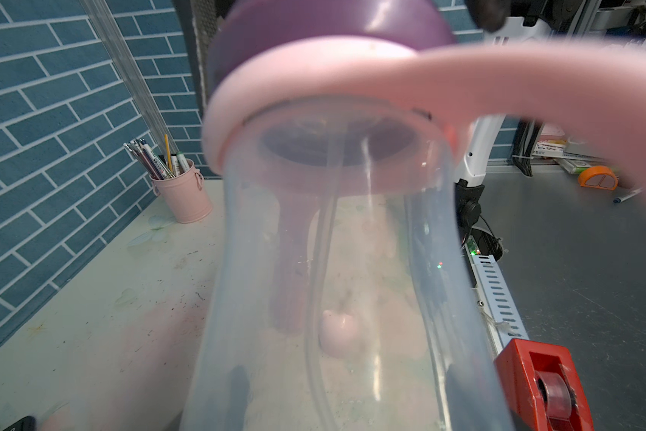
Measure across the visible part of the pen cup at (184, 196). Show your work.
Actual span ≈ 10.8 cm
Opposite edges: (174, 177), (198, 220)
Apparent span = √((198 - 174)² + (220 - 177)²) = 49 px
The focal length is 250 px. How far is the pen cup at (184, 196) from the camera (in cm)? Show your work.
Distance from the camera = focal length · actual span / apparent span = 250 · 10.8 / 49 = 55.1 cm
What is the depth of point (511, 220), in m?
0.554
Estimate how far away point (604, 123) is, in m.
0.060
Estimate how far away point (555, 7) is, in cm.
29.4
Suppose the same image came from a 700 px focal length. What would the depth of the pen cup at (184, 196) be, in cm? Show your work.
Distance from the camera = focal length · actual span / apparent span = 700 · 10.8 / 49 = 154.3 cm
